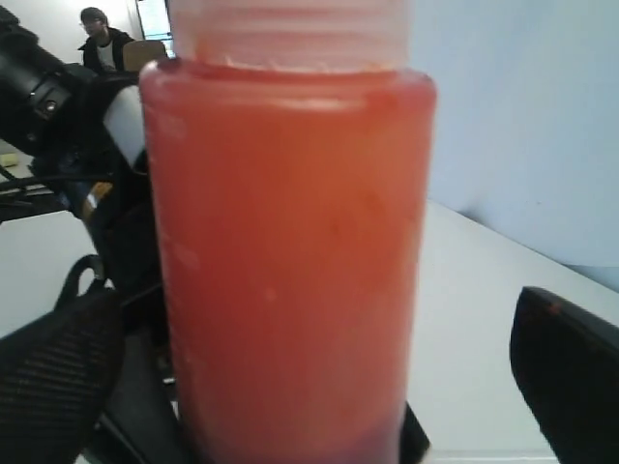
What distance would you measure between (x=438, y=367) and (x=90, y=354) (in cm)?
37.7

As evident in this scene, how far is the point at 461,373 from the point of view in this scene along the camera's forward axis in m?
0.419

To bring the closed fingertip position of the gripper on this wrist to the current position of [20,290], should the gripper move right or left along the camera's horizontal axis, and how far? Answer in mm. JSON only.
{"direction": "left", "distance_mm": 372}

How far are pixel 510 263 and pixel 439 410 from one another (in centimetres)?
27.1

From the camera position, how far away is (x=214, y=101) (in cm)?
7.9

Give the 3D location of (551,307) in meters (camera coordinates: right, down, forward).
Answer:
(0.052, 0.021, 0.104)

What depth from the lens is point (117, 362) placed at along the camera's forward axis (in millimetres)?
119

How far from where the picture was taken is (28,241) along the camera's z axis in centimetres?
76.4

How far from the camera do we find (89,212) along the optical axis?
0.724 ft

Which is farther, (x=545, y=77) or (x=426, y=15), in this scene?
(x=426, y=15)

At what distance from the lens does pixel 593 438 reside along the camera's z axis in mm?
89

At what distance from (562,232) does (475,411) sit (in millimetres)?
286

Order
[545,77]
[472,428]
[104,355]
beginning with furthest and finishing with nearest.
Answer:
[545,77] > [472,428] > [104,355]

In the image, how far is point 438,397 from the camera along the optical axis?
39.5cm

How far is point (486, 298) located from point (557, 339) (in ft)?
1.490

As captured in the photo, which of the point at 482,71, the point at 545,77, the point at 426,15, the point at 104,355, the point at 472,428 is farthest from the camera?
the point at 426,15

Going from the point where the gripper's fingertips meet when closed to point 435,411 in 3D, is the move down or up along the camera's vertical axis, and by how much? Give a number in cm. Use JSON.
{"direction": "down", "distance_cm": 12.5}

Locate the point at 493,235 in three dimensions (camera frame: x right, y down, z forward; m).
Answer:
(0.257, 0.032, 0.669)

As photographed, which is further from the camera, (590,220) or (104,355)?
(590,220)

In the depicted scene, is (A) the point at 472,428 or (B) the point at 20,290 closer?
(A) the point at 472,428

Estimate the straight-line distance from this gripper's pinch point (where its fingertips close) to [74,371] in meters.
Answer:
0.054

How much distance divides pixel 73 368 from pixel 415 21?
72.3 centimetres

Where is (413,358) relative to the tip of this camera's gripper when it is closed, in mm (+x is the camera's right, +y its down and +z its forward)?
(94, 101, 322)

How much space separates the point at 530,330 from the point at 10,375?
10.5 centimetres

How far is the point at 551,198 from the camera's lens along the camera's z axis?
1.863 ft

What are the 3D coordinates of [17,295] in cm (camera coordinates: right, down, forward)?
(-36.6, 10.4, 60.4)

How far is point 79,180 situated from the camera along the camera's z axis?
0.752 ft
